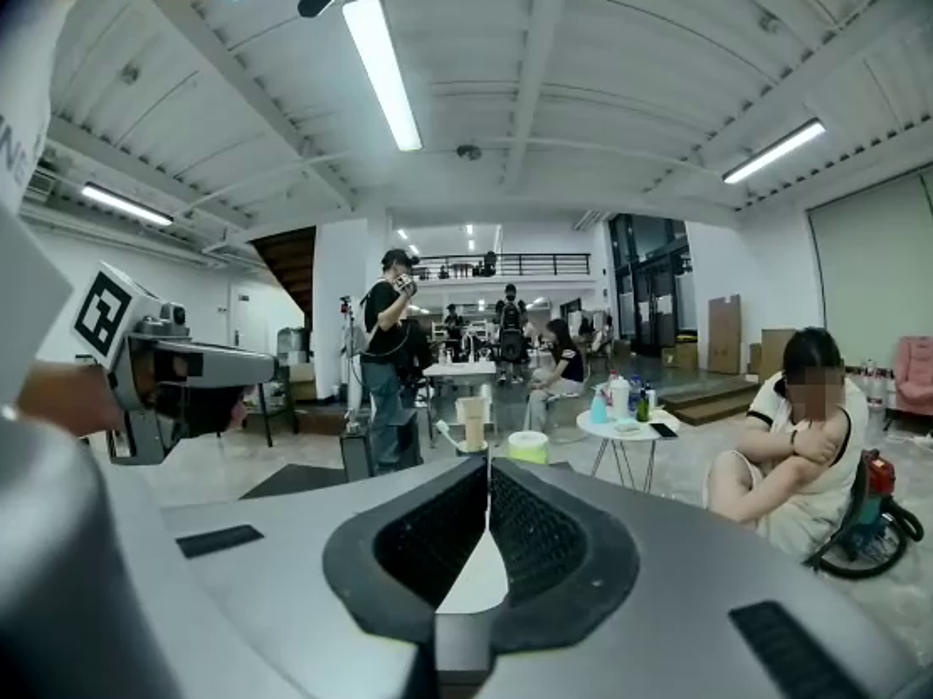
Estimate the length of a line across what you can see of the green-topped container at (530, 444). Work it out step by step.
Real size ≈ 9.6 cm
Edges: (506, 446), (548, 446)
Size in pixels = 548 - 506 = 42 px
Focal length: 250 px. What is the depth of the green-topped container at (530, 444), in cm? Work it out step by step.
Distance from the camera = focal length · real size / size in pixels = 250 · 9.6 / 42 = 57.1 cm
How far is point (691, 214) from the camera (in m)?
2.81
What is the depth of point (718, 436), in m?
2.00
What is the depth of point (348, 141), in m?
1.79
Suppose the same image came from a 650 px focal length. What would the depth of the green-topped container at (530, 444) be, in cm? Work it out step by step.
Distance from the camera = focal length · real size / size in pixels = 650 · 9.6 / 42 = 148.6 cm
